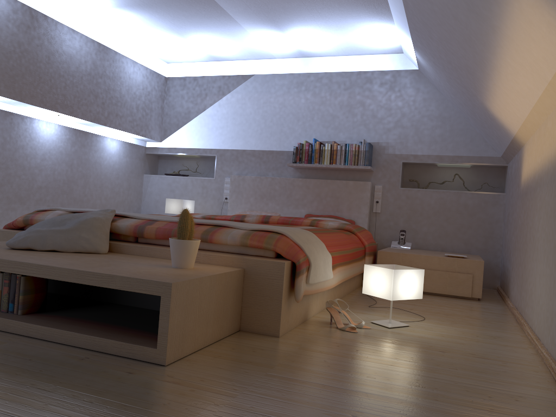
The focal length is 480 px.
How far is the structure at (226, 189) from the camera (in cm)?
577.0
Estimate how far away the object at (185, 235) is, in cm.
223.2
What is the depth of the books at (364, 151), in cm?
511.1
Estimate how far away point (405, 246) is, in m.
4.796
